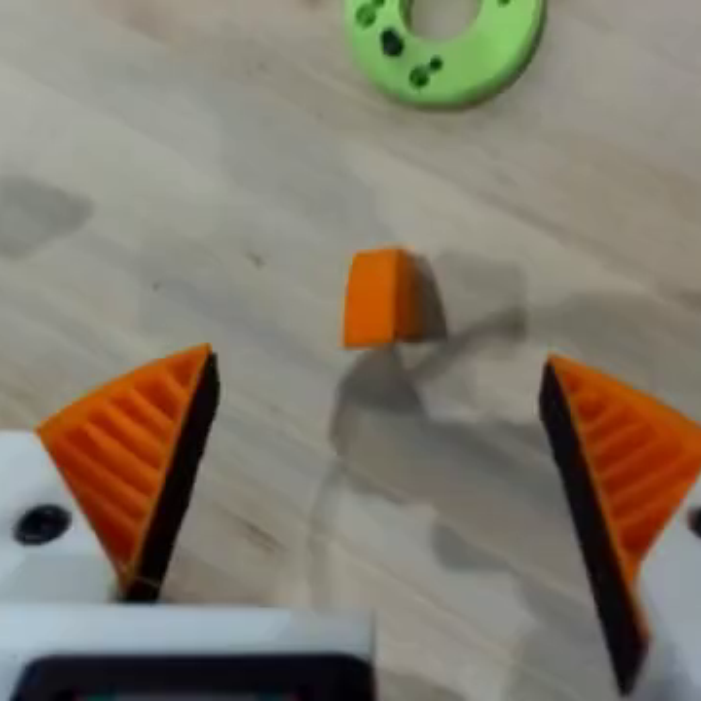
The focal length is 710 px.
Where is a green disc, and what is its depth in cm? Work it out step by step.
Location: (437, 74)
Edge pixels: (355, 53), (532, 53)
Size in the image = 532 − 355 = 177 px
True size ≈ 8.0 cm
Distance from the camera = focal length × true size / size in the image = 710 × 8.0 / 177 = 32.1 cm
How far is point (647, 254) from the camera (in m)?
0.323
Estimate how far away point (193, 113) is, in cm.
36.6
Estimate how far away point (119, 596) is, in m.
0.109
